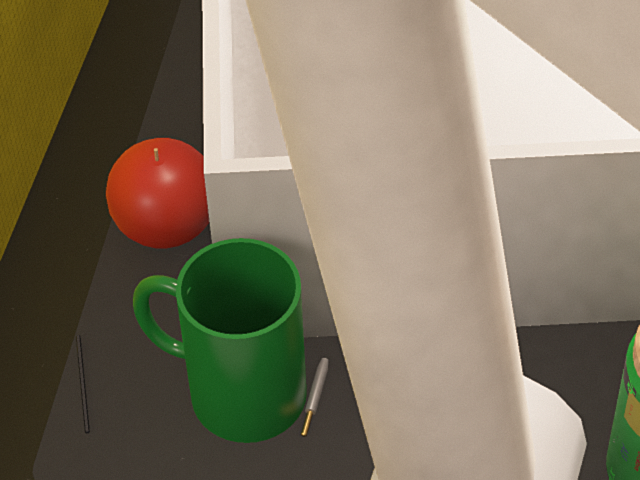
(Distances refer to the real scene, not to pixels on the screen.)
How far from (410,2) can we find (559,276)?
1.626 ft

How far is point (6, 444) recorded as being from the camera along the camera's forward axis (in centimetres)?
184.5

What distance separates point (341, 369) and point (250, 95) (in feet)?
0.809

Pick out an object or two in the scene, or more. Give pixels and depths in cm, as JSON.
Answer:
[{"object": "mug", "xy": [242, 367], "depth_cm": 105.3}]

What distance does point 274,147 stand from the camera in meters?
1.266

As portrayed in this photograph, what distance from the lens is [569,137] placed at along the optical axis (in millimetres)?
1265

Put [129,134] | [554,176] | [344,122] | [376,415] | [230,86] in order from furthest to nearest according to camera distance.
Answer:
[129,134]
[230,86]
[554,176]
[376,415]
[344,122]

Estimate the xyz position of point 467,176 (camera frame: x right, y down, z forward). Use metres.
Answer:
(0.061, -0.026, 0.745)

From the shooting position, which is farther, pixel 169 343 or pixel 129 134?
pixel 129 134

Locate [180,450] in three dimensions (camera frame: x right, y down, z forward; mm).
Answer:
(-87, 132, 1117)

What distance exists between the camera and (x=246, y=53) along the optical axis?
1.323 meters

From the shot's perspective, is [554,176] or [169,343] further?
[169,343]

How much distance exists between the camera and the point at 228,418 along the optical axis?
109.9cm

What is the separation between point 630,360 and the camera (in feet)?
3.304

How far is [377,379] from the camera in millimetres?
834

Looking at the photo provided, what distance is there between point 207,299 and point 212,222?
0.194ft

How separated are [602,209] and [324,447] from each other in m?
0.227

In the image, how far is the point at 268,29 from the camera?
67.9cm
